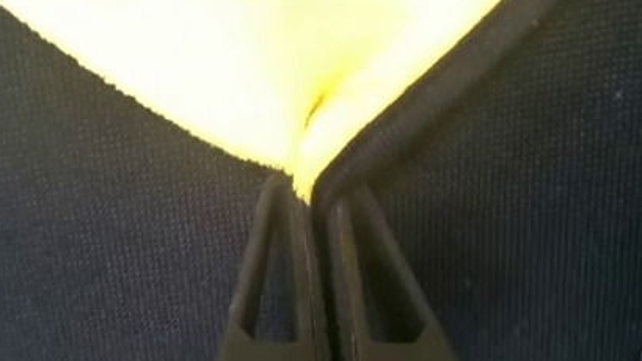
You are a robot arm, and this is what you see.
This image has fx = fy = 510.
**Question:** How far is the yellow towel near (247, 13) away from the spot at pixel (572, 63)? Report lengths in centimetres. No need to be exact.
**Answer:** 8 cm

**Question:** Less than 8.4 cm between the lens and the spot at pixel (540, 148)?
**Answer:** nope

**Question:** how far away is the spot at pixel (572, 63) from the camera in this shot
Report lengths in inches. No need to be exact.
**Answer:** 5 in

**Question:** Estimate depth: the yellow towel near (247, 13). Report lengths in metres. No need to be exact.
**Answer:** 0.12 m

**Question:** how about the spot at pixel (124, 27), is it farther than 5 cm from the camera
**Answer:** yep

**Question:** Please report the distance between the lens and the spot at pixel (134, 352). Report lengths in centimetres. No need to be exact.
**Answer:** 13 cm

